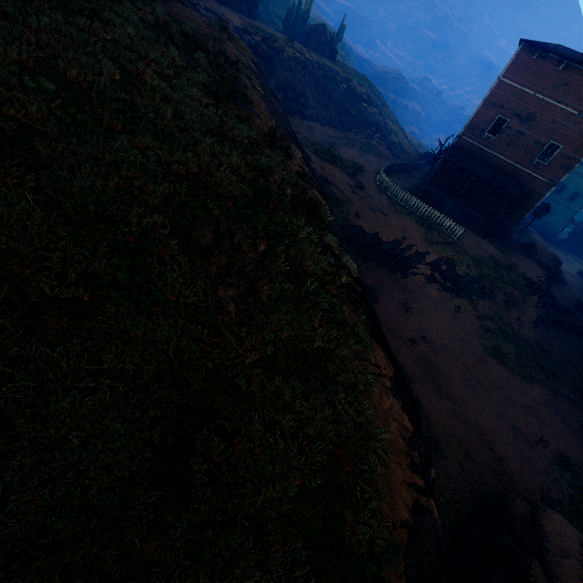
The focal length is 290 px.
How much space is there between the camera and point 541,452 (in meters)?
11.7

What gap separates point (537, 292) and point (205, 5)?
35.8 metres

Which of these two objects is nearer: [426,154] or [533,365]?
[533,365]

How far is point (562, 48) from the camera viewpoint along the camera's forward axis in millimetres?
19656

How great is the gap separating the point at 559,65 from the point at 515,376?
67.9 ft

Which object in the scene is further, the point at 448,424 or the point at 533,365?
the point at 533,365

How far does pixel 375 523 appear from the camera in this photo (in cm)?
320

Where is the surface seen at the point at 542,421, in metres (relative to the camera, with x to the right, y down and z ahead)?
(11.34, 5.87, 13.17)

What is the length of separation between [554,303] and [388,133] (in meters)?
28.6

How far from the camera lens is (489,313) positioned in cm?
1872

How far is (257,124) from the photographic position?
9273 millimetres

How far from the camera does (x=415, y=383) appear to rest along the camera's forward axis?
12.0m

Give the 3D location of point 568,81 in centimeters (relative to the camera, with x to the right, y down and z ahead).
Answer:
(1832, -1387, 1925)

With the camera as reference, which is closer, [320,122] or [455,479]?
[455,479]

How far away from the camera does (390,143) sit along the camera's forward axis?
3806cm

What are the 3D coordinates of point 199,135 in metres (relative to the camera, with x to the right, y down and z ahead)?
(-1.89, -3.23, 6.02)

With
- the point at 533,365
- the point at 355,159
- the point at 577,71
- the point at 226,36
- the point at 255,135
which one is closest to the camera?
the point at 255,135

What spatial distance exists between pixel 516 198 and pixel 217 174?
26.7 meters

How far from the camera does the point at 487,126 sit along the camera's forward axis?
22297mm

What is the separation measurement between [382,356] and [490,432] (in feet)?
31.5

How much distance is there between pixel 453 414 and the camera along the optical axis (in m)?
11.5

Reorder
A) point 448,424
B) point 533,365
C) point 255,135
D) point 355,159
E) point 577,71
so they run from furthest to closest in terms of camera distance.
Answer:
point 355,159 → point 577,71 → point 533,365 → point 448,424 → point 255,135

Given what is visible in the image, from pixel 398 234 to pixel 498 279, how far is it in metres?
8.23
